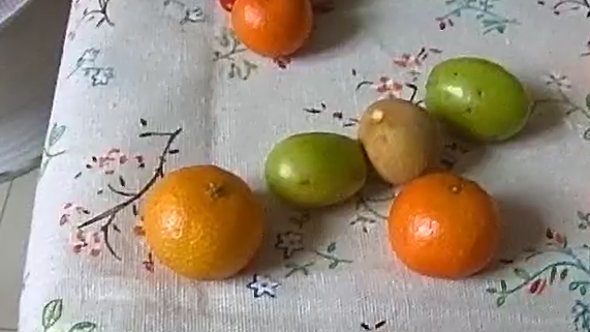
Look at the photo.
> If the arm reached for the image centre instead of the orange near (443, 218), which way would it need to shift to reach the orange near (443, 218), left or right?
a. left
b. right
b.
> If you faced the camera, which of your ears, right or left, would be nearer to the orange near (443, 218)?
a. left
b. right
a.
